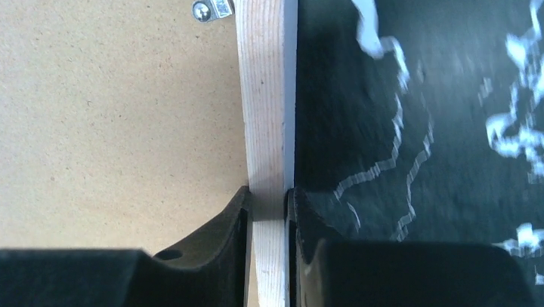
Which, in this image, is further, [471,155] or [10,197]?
[10,197]

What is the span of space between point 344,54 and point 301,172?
57 mm

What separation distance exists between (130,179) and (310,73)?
0.10 meters

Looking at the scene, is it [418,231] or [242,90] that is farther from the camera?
[418,231]

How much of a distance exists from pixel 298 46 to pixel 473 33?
58 millimetres

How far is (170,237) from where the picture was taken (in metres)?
0.19

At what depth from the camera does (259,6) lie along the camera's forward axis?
108 millimetres

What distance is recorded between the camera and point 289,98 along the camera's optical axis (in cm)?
12.5

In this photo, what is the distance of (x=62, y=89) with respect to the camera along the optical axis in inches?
5.95

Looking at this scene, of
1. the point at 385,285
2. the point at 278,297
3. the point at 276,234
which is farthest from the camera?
the point at 278,297

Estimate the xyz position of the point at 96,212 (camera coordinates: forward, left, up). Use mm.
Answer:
(187, 98, -33)

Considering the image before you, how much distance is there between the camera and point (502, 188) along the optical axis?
0.424 ft

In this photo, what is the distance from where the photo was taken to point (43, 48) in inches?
5.69

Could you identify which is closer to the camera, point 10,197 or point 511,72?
point 511,72

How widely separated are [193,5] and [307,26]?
0.137 feet

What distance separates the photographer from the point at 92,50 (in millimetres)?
138

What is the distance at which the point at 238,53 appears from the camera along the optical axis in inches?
4.84

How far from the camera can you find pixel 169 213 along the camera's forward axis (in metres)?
0.17

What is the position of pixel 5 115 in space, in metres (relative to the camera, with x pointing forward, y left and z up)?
(0.169, 0.133, 0.019)

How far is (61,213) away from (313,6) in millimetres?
183

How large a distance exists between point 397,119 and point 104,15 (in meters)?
0.12

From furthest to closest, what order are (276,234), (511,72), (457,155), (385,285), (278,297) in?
(278,297), (276,234), (457,155), (511,72), (385,285)

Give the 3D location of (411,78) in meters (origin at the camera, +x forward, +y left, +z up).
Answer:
(0.115, -0.050, 0.027)
